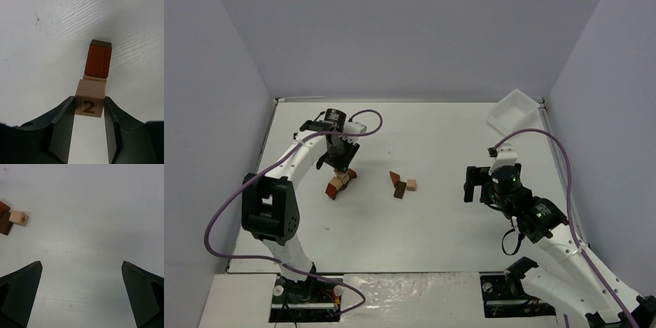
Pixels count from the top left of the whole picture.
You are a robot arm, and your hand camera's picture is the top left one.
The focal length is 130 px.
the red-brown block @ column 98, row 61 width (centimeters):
3
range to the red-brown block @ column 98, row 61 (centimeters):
17
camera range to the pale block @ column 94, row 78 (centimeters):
16
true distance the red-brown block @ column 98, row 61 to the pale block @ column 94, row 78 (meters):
0.02
